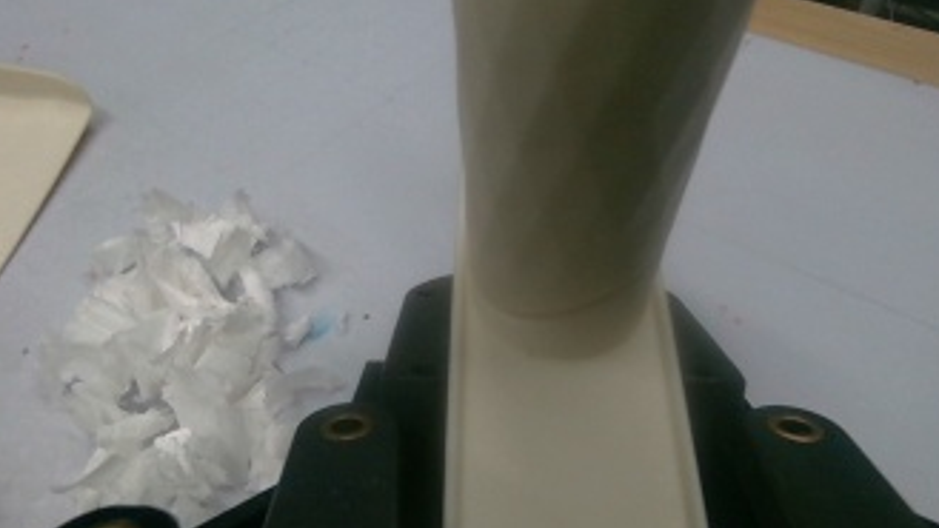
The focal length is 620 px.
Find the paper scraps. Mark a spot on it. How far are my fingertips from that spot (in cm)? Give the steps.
Where the fingertips would meet: pixel (536, 347), depth ~ 11.2 cm
Paper scraps: pixel (175, 361), depth ~ 18.1 cm
Forward = object depth - fingertip depth = 18.1 - 11.2 = 6.9 cm
Right of the fingertips ~ -10.0 cm
Down from the fingertips ~ 0.8 cm
Total distance = sqrt(forward**2 + right**2 + down**2) = sqrt(6.9**2 + (-10.0)**2 + 0.8**2) = 12.2 cm
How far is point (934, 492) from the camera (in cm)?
16.8
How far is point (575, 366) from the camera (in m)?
0.082
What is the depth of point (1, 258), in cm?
23.7
